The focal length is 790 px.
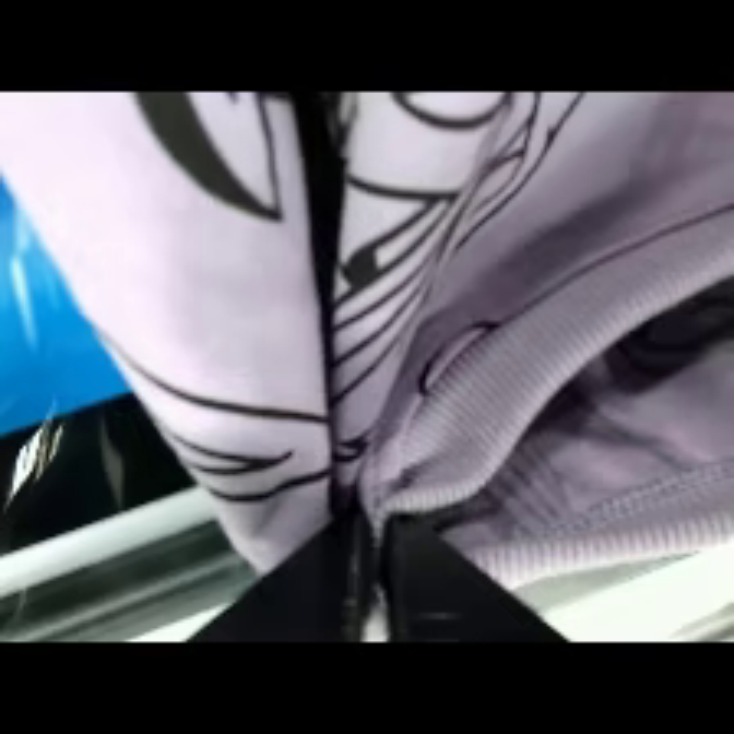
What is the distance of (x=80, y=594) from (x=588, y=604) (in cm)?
19.1

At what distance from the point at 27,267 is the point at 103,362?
3.5 centimetres

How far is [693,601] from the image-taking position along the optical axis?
32.7cm

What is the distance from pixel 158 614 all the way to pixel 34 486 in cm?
6.3

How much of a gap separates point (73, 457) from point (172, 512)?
1.43 inches

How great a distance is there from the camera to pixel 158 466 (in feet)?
0.830

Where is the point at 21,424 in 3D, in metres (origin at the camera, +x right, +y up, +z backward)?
(-0.094, -0.013, -0.231)

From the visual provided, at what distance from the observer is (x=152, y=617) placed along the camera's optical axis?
268mm

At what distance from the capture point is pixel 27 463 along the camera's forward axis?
23.8 cm

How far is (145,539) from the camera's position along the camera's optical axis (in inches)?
10.13

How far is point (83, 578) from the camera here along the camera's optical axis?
0.257 metres

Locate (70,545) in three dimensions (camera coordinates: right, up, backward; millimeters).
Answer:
(-87, -53, -251)

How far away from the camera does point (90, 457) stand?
0.243m

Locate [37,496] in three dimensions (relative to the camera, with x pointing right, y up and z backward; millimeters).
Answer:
(-94, -36, -243)

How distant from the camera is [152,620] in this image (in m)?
0.266

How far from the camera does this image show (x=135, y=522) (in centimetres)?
25.4

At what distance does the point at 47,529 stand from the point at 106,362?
0.196ft
